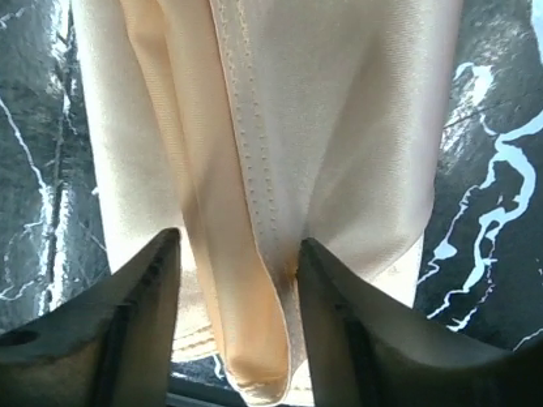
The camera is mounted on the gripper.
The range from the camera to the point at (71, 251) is 17.9 cm.
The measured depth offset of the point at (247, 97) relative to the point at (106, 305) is 3.4 cm.
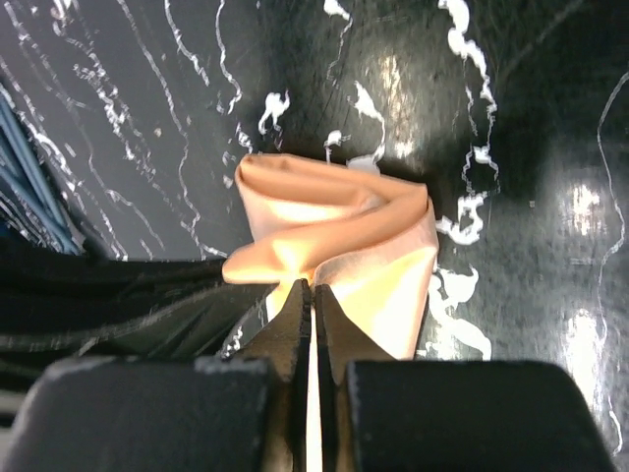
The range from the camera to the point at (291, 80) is 15.1 cm.
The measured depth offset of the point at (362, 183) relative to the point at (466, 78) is 3.0 cm.
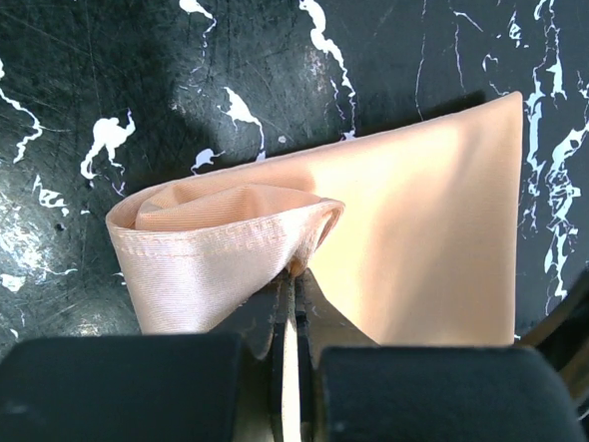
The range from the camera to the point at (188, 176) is 13.3 cm.
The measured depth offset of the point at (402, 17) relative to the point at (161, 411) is 11.3 cm.
